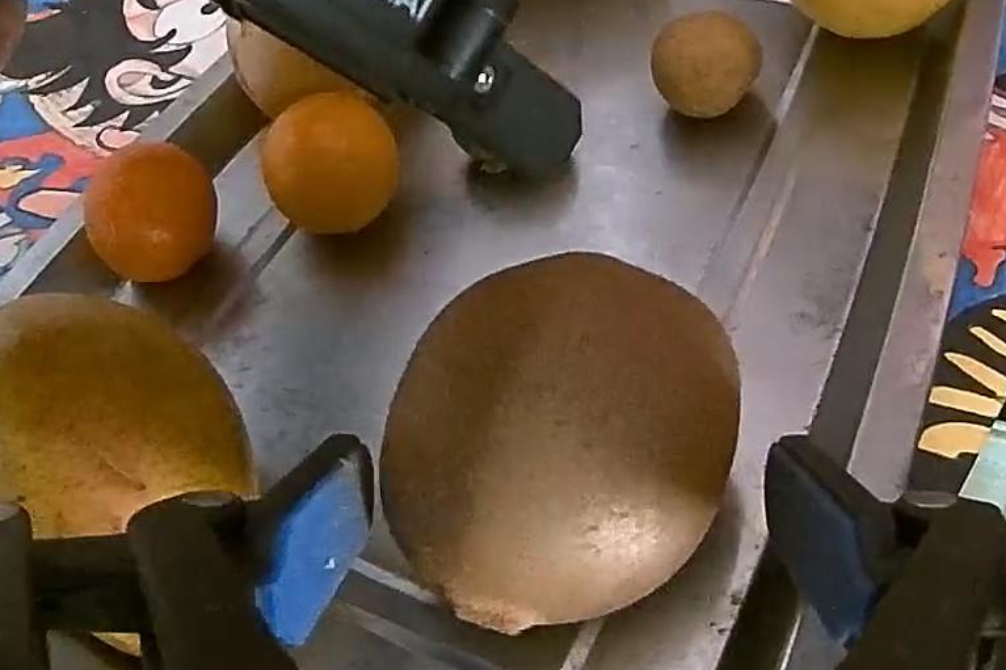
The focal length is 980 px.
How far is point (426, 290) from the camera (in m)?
0.22
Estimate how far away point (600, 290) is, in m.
0.14
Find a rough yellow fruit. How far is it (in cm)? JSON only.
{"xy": [83, 404], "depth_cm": 14.0}
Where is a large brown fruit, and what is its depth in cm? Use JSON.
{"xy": [558, 432], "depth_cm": 12.3}
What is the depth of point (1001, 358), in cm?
19.1
